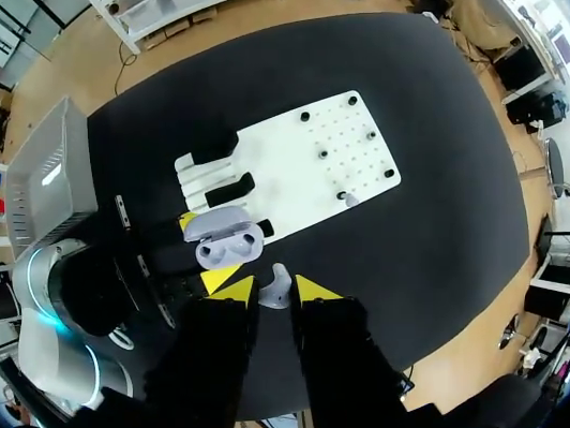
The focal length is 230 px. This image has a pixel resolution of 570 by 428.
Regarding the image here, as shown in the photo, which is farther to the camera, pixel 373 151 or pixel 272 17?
pixel 272 17

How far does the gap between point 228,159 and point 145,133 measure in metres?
0.16

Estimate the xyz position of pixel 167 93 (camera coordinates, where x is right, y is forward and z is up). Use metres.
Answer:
(-0.197, 0.303, 0.197)

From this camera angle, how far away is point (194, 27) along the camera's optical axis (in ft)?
3.47

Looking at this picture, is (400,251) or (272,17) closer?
(400,251)

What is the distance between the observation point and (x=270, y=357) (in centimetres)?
29.8

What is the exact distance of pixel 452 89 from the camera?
311 mm

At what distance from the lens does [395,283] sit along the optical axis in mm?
303

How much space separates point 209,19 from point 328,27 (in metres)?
1.37

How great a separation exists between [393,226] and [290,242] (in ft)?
0.50

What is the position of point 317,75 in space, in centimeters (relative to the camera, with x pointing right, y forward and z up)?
(5.2, 30.6, 21.6)

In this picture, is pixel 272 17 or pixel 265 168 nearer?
pixel 265 168

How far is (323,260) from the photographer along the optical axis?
0.30m

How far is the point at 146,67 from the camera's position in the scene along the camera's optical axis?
1.05m

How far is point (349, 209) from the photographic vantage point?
30.3 cm

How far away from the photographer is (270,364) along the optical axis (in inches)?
11.71

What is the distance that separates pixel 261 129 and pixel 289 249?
0.17 m
